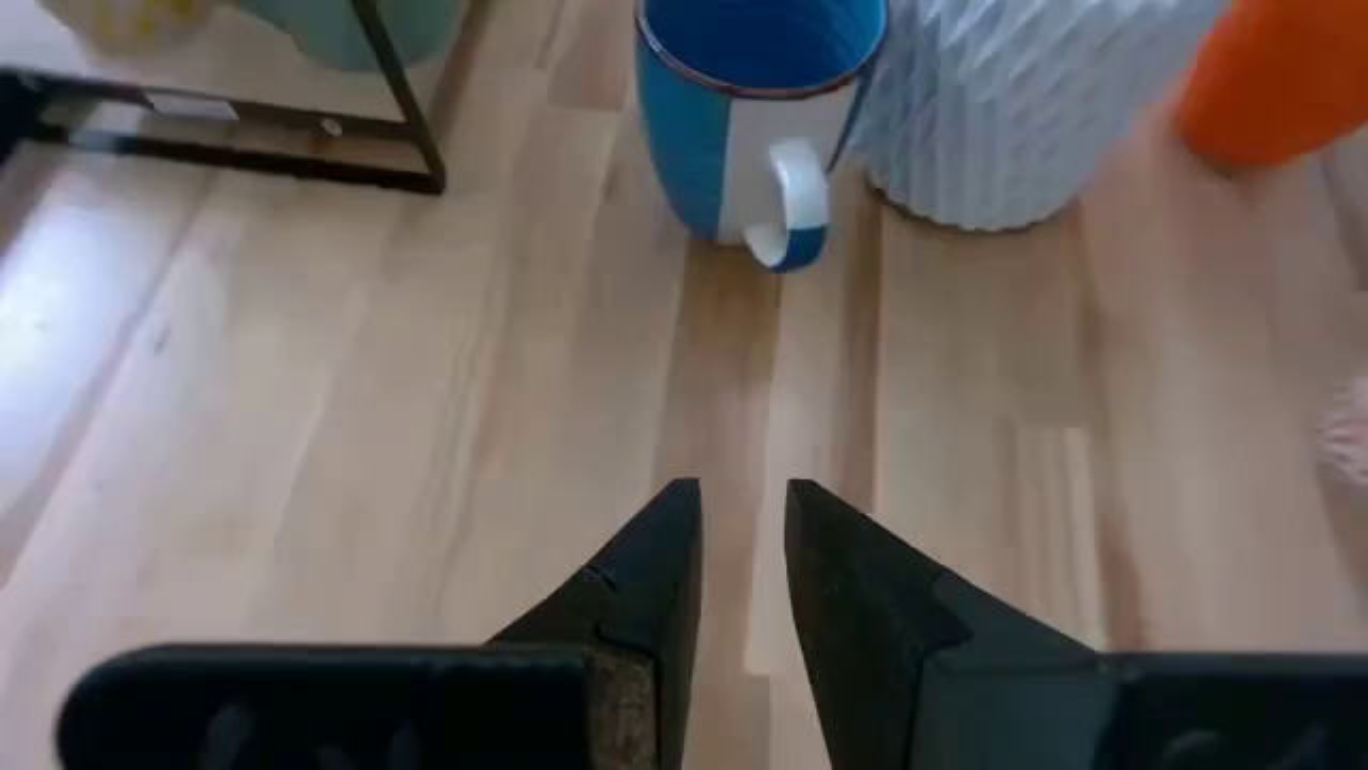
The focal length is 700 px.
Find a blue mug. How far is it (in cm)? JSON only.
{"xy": [753, 65], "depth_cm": 28.8}
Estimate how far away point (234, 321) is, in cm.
29.1
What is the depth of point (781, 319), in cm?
30.1
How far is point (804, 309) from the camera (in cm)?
30.4
